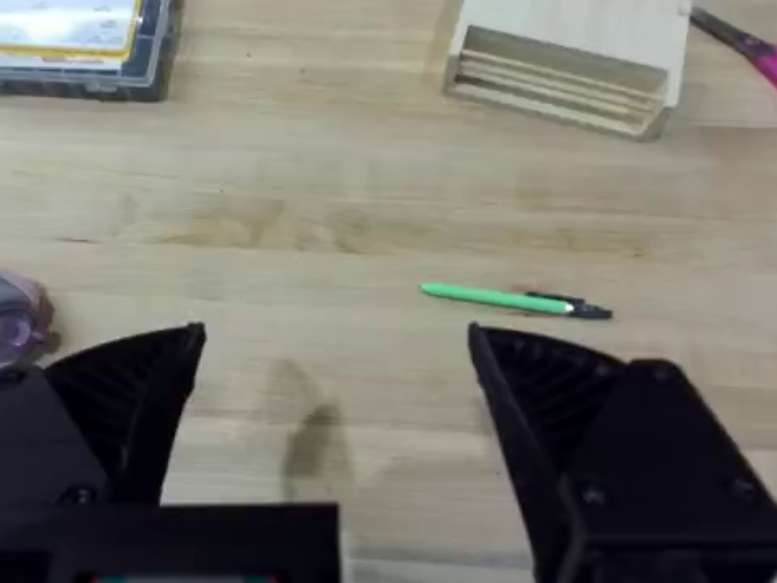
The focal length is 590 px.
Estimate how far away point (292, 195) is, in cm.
49.8
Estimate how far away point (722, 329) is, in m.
0.454
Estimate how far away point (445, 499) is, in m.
0.416
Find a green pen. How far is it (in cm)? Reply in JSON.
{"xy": [538, 302], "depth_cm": 45.4}
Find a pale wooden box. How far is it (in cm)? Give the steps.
Position in the image: (573, 62)
Opposite edges: (452, 41), (682, 72)
Span in pixels = √((682 − 452)² + (72 − 41)²) = 232 px
Actual span ≈ 18.3 cm
Depth = focal length × actual span ÷ span in pixels = 590 × 18.3 ÷ 232 = 46.5 cm
